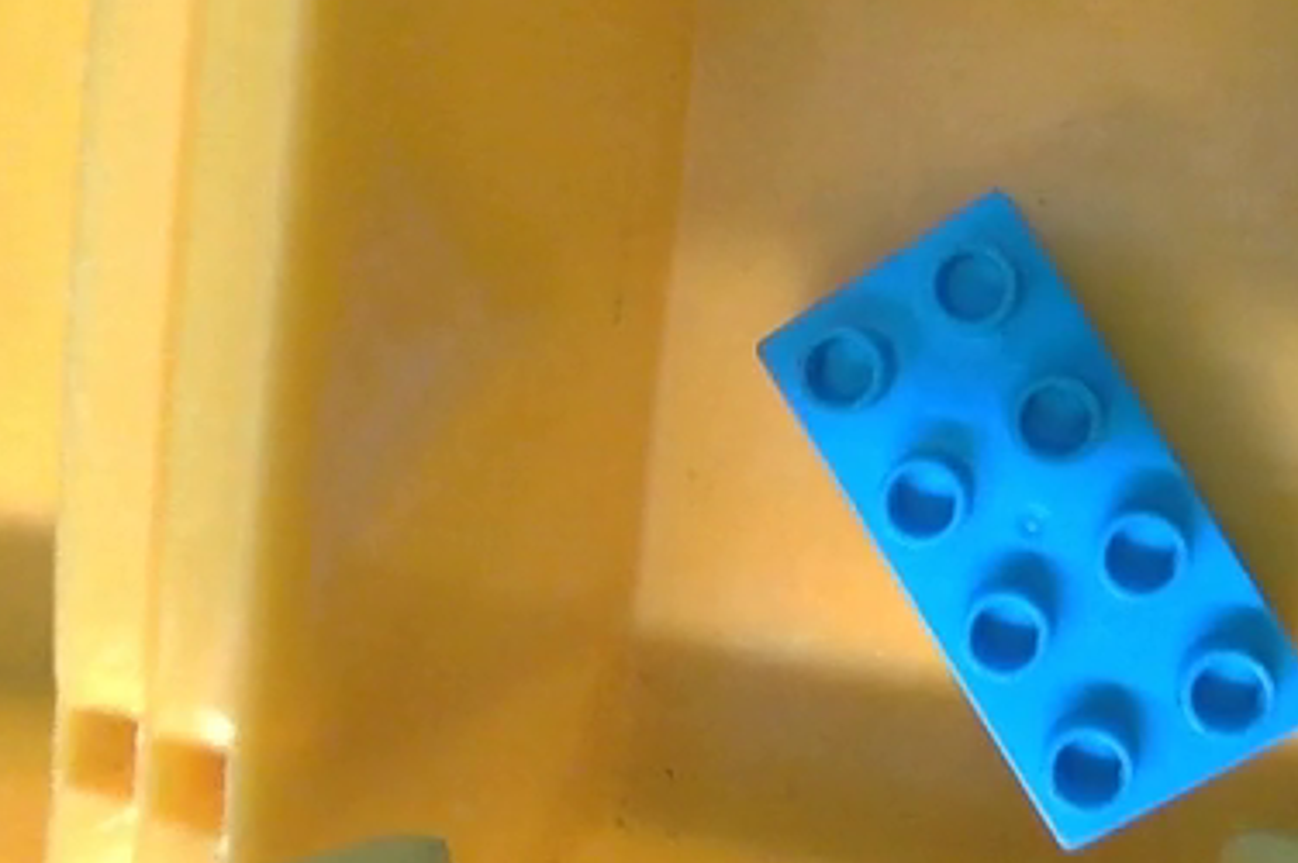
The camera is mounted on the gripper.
Which way sideways should the blue studded plastic brick located at (1044, 512) move so that it sits halfway across the photo horizontally? Return JSON. -> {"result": "left"}
Based on the photo, is the blue studded plastic brick located at (1044, 512) narrow enough to grip with fingers that open to 2 inches? Return JSON. -> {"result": true}
